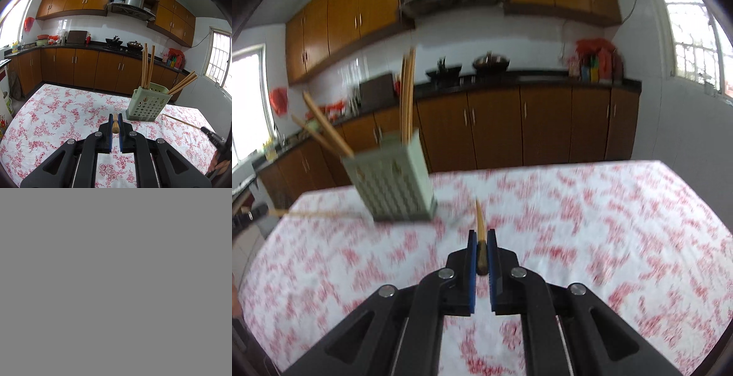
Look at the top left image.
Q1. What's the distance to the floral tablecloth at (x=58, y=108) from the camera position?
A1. 27.8 cm

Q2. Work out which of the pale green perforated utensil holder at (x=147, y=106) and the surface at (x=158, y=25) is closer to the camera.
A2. the pale green perforated utensil holder at (x=147, y=106)

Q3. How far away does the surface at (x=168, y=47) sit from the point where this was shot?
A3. 166.0 cm

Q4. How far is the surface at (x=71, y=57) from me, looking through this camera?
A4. 119.8 cm

